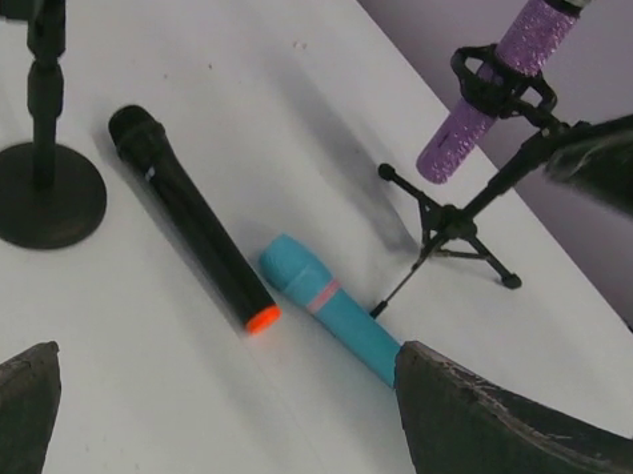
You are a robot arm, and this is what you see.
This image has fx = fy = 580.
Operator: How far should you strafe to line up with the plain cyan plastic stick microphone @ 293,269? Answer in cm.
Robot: Right 5.5 centimetres
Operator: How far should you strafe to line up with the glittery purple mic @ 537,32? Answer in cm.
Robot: Right 24.4 centimetres
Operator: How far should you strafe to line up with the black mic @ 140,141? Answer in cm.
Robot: Left 8.2 centimetres
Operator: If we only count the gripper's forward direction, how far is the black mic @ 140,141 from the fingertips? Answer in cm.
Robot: ~35.0 centimetres
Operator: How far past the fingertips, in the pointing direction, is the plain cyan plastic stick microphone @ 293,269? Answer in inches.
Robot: ~9.9 inches
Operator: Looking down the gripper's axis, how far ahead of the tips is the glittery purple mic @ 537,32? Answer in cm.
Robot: ~36.1 centimetres
